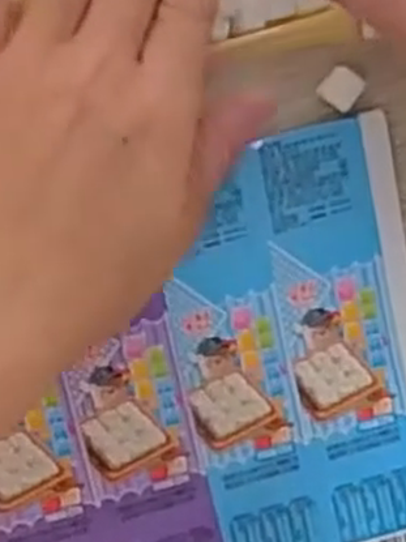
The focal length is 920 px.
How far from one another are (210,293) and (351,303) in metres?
0.053

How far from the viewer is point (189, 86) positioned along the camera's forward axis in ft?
0.885

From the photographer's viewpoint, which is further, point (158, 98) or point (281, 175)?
point (281, 175)

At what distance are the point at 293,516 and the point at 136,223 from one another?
14.4 cm

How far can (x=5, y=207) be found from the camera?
9.79 inches

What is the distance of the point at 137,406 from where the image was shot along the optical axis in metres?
0.332

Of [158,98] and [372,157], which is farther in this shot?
[372,157]

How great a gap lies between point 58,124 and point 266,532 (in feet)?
0.589

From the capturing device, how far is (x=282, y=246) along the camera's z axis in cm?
33.4

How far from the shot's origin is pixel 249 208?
328 millimetres

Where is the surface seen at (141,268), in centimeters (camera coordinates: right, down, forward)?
(-1.8, -0.1, 27.2)

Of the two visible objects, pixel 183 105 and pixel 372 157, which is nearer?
pixel 183 105

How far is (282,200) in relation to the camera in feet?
1.085

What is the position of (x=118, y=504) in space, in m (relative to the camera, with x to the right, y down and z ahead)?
(-0.031, 0.085, 0.335)

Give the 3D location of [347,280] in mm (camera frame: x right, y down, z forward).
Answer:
(53, 3, 342)

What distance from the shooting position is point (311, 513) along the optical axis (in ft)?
1.152

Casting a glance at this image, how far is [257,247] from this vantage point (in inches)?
13.07

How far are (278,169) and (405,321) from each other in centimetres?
7.6

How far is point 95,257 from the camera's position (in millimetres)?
261

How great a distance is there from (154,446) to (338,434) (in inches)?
2.74

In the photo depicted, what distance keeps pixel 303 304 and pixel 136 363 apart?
6.5 centimetres
